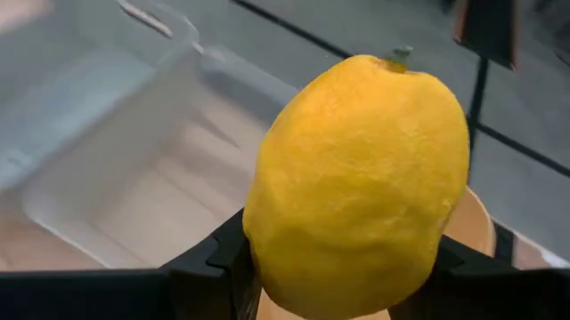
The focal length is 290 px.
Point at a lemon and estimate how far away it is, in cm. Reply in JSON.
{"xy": [357, 186], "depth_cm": 5.5}
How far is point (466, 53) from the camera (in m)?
2.096
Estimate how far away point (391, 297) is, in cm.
6.4
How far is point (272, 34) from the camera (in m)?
1.734
